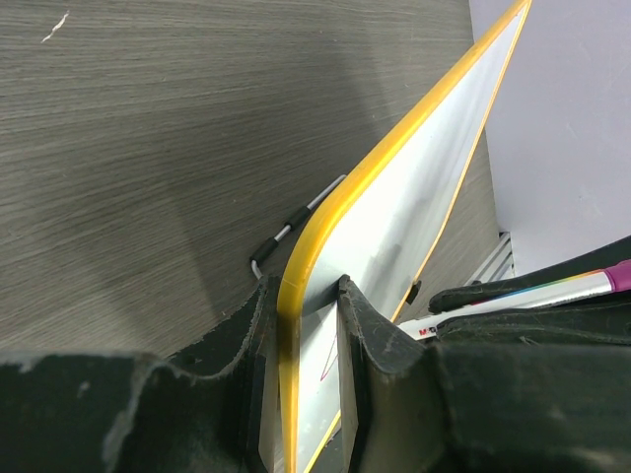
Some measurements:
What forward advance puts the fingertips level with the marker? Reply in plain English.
10 millimeters ahead.
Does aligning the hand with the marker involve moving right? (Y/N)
Y.
